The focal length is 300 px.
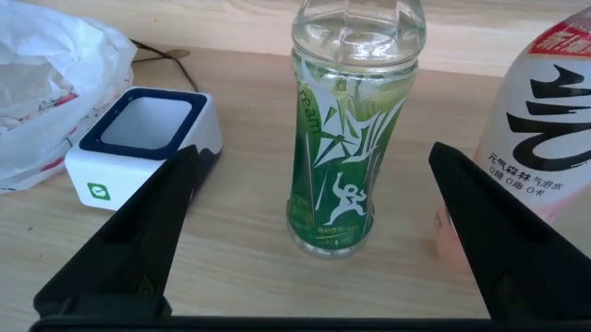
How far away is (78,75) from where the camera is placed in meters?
0.43

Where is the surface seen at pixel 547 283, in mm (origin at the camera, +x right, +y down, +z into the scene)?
(57, 26, 68)

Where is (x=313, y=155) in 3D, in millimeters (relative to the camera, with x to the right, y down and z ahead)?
(12, -7, 178)

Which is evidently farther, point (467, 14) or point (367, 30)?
point (467, 14)

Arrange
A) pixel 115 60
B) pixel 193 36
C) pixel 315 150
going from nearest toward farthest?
pixel 315 150, pixel 115 60, pixel 193 36

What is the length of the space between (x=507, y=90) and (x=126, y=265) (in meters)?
0.19

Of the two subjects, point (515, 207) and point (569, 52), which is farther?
point (569, 52)

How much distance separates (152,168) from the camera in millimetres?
238

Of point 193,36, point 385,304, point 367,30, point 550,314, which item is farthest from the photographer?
point 193,36

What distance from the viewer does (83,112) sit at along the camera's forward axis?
0.34m

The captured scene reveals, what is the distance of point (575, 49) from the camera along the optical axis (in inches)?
5.50

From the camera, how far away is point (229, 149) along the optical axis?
13.97 inches

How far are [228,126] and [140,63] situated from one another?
26.7cm

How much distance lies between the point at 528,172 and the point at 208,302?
0.22 m

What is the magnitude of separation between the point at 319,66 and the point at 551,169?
0.13 m

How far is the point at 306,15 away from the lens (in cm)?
13.4

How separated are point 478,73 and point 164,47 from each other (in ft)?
1.87

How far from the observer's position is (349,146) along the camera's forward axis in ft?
0.55

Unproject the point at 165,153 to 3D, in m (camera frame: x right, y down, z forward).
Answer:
(-0.103, -0.011, 0.247)

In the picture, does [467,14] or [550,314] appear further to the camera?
[467,14]

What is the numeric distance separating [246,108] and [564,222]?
0.38 meters

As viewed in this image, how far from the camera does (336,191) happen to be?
19.4cm

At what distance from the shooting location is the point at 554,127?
0.15 m
